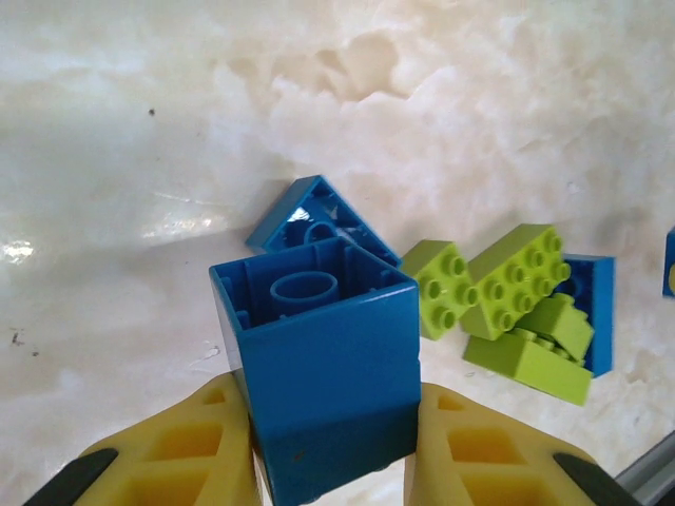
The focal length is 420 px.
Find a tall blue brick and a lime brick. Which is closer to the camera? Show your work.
Tall blue brick: pixel (589, 284), depth ≈ 22.2 cm
Lime brick: pixel (435, 263), depth ≈ 17.4 cm
Compare the depths: 17.4 < 22.2
Answer: lime brick
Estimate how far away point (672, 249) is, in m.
0.226
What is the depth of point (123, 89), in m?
0.129
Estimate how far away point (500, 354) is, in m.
0.197
